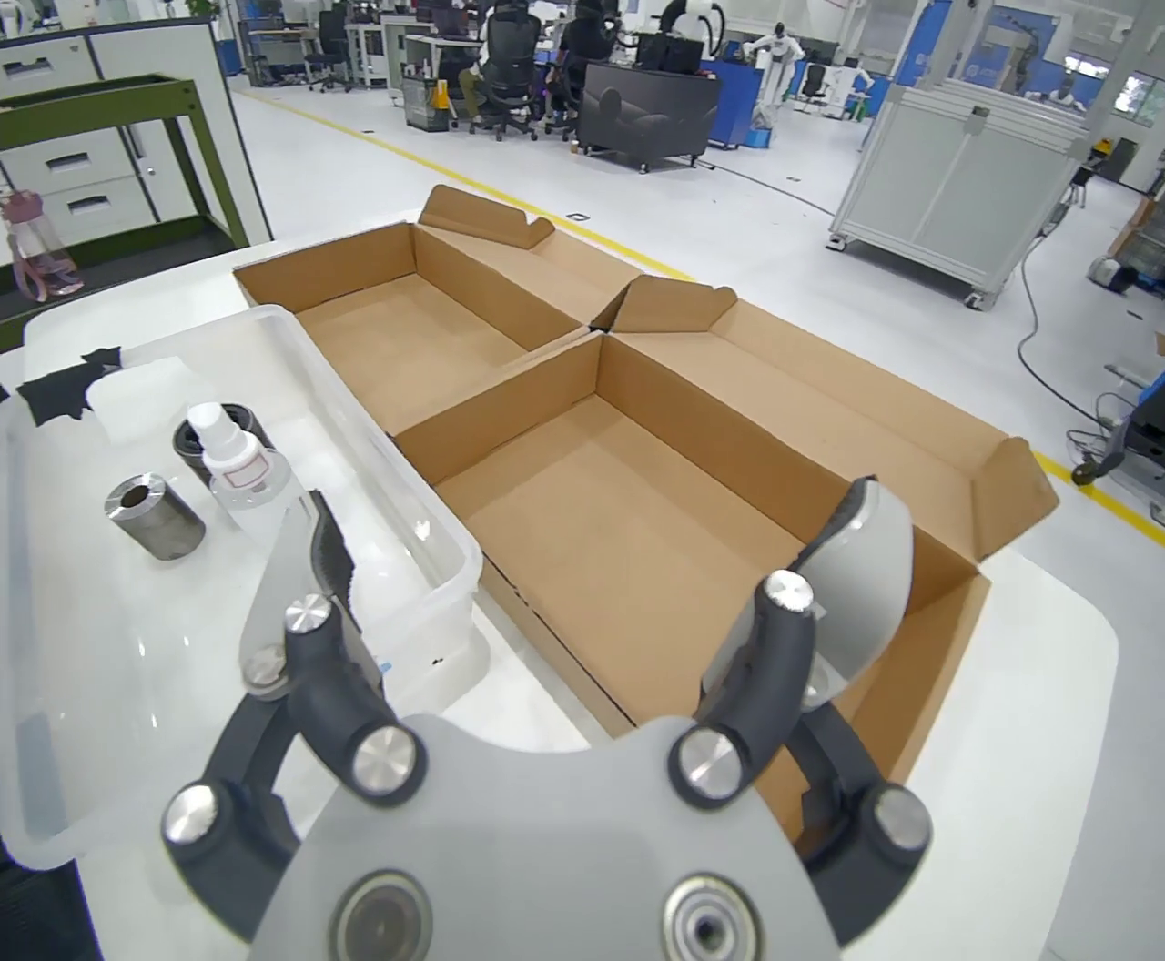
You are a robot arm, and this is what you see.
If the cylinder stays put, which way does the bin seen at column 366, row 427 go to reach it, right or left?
Left.
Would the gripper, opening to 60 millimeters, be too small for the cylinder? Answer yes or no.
No.
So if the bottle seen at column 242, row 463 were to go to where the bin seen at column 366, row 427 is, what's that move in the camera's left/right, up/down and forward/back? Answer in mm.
Right by 45 millimeters, up by 22 millimeters, forward by 43 millimeters.
